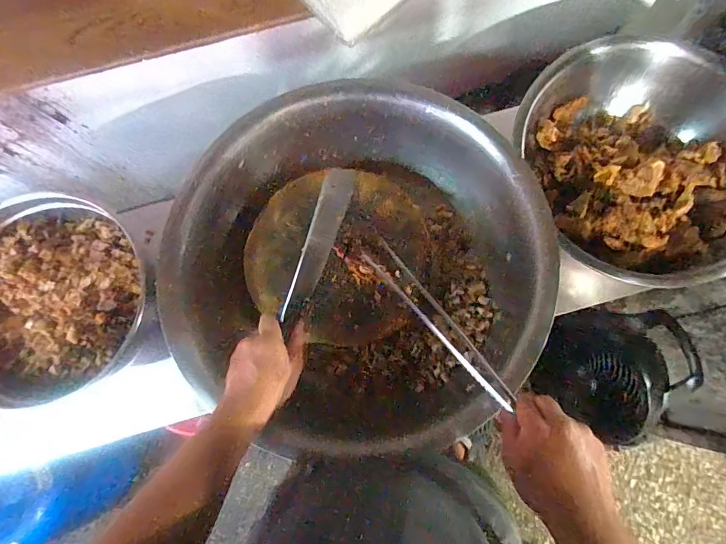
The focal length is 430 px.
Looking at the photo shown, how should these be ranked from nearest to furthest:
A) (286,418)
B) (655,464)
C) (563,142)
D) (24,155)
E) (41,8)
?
(41,8) < (286,418) < (563,142) < (24,155) < (655,464)

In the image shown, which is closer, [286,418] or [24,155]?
[286,418]

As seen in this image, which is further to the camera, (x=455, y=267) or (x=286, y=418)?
(x=455, y=267)

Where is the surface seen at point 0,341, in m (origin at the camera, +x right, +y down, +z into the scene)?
(-0.534, 0.103, 0.655)

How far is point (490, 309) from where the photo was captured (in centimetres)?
68.0

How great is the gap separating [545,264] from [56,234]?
739 mm

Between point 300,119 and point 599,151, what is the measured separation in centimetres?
51.0

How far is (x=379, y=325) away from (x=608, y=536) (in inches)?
16.29

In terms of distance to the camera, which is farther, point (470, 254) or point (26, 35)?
point (470, 254)

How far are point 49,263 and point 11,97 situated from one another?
0.27 metres

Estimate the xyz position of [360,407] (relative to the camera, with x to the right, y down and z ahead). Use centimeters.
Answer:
(-0.2, 21.7, 68.4)

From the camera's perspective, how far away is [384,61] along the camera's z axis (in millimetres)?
818

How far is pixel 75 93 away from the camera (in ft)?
2.33

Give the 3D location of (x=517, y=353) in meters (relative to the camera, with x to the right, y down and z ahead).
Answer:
(0.208, 0.110, 0.561)

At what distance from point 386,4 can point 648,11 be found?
83.7 cm

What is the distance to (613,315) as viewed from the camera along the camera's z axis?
735 mm

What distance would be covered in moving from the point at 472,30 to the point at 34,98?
2.487 ft

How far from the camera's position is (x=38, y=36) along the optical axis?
0.54m

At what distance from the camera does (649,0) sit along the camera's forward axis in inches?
32.89

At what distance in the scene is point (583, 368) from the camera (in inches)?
29.99

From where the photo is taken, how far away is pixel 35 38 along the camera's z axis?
539 millimetres

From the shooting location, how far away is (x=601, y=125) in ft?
2.54

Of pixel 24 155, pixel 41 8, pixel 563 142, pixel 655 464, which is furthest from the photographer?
pixel 655 464
